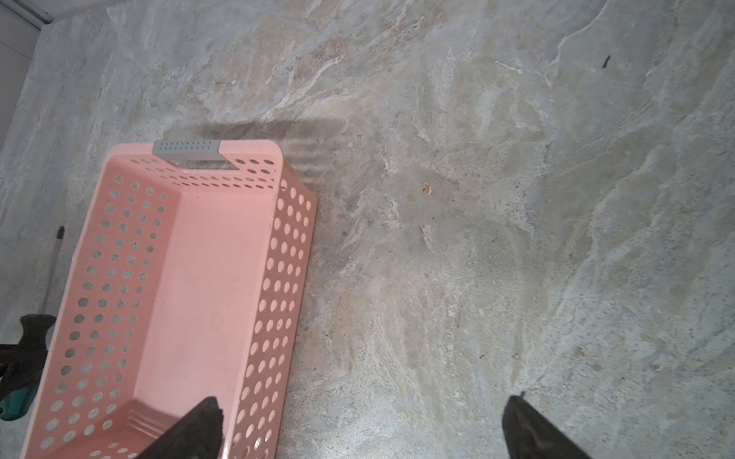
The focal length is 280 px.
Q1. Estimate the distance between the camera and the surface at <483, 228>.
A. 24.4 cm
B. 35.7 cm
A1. A.

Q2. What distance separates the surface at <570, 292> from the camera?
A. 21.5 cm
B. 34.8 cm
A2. A.

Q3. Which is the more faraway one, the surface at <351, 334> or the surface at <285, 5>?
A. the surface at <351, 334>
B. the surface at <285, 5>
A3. B.

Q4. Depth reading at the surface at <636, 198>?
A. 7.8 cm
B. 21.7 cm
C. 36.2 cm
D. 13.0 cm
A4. B.

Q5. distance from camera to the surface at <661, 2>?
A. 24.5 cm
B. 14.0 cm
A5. A.

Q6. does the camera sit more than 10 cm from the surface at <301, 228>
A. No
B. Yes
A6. B.

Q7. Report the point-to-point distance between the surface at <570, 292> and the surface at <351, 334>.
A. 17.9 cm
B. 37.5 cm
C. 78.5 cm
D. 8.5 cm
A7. A.

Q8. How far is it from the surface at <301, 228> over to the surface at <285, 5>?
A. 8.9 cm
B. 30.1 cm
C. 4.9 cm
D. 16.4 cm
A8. B.

